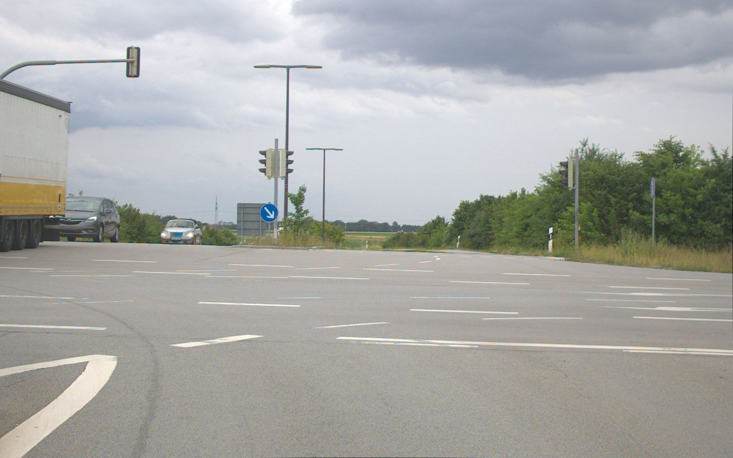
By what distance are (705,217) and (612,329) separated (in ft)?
107

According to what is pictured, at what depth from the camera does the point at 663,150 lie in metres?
49.6

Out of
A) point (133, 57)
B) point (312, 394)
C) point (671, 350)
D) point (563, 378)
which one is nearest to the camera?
point (312, 394)

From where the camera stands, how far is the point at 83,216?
44.7 m

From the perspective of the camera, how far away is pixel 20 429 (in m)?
8.44

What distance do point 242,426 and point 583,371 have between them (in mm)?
4356

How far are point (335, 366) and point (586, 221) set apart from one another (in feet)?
124

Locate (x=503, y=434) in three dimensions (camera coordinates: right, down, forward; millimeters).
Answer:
(942, 1409, 8819)

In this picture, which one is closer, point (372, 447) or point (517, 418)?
point (372, 447)

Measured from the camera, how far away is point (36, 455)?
7.70m

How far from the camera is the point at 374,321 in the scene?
16.2 m

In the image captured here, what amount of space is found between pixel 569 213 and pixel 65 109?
995 inches

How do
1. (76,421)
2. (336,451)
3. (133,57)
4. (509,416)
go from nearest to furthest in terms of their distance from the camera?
(336,451) → (76,421) → (509,416) → (133,57)

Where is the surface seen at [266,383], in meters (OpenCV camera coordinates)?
(-0.80, 1.30, 10.75)

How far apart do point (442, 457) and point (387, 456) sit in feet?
1.11

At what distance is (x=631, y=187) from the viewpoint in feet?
159

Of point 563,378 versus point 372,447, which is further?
point 563,378

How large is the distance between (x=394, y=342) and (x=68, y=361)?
381 centimetres

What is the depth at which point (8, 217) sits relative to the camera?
3151 cm

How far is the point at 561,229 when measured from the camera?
55.0 m

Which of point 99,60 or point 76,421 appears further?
point 99,60

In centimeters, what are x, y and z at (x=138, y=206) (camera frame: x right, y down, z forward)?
(-1375, -109, 7984)

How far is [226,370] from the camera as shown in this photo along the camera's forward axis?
37.8ft
